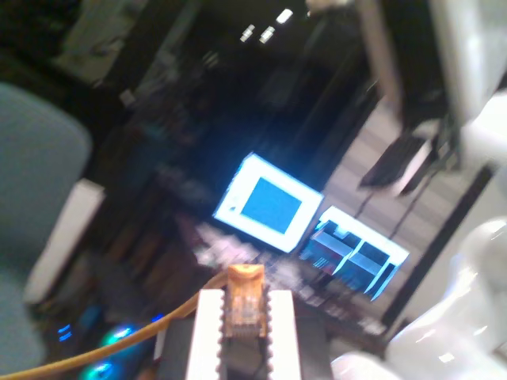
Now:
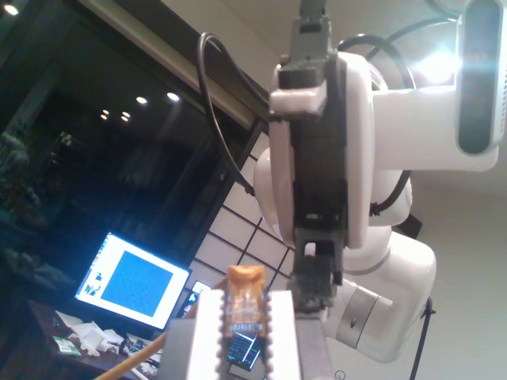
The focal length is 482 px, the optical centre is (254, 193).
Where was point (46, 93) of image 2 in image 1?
[194, 13]
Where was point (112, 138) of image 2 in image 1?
[253, 59]
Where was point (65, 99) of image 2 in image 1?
[211, 18]
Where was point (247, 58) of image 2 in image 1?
out of view
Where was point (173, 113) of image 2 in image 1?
[317, 30]
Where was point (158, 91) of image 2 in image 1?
[301, 7]
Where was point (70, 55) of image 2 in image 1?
out of view
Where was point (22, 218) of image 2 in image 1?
[173, 135]
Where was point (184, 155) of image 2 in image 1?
[324, 76]
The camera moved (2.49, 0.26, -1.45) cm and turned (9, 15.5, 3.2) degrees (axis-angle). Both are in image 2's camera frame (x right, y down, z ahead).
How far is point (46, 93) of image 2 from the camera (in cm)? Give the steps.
In image 1: (194, 13)
Lens distortion: small
Without the rotation = (194, 13) rotated by (-9, -15.5, -3.2) degrees = (51, 93)
Parallax in x = 51 - 46 = 5 px, too small to triangulate
Estimated depth ~ 270.8 cm
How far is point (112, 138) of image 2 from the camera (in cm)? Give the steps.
In image 1: (253, 59)
Lens distortion: small
Without the rotation = (253, 59) rotated by (-9, -15.5, -3.2) degrees = (116, 138)
Parallax in x = 116 - 112 = 4 px, too small to triangulate
Estimated depth ~ 292.9 cm
